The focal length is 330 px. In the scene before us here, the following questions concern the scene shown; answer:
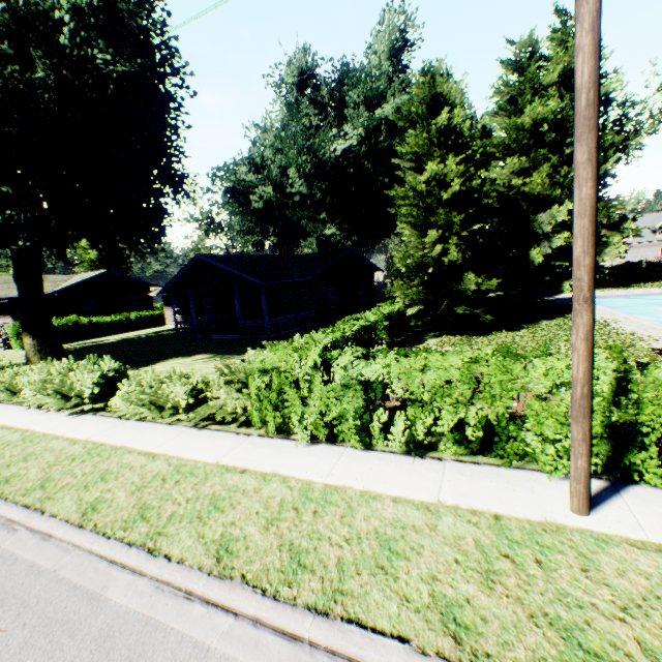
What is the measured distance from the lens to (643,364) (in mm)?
4754

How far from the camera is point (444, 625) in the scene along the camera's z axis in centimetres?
299

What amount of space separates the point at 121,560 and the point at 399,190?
16.5m

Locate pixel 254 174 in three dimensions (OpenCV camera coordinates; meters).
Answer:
(-8.58, -17.69, 37.38)

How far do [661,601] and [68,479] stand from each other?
8460mm

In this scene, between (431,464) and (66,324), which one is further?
(66,324)

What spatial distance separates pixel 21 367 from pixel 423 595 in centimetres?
1713

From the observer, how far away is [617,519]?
399 cm

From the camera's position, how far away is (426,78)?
1391cm

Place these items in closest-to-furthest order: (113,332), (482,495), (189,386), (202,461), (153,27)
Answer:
1. (482,495)
2. (202,461)
3. (189,386)
4. (153,27)
5. (113,332)

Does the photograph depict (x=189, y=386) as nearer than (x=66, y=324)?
Yes

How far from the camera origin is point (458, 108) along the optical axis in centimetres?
1438

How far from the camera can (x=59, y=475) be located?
249 inches

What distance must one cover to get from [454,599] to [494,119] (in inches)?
1564

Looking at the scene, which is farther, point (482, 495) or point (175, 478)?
point (175, 478)

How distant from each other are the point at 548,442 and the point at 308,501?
3671mm

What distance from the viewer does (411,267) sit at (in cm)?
1634

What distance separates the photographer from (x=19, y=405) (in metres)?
11.2

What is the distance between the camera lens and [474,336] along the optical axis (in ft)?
49.7

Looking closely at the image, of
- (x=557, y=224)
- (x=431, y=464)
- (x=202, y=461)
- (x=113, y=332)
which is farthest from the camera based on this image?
(x=113, y=332)

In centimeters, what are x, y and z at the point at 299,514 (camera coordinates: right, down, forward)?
(-44, 255, 460)

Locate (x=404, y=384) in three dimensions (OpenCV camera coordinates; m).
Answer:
(1.26, 0.91, 5.62)

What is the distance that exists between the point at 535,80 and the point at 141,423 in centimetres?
3948
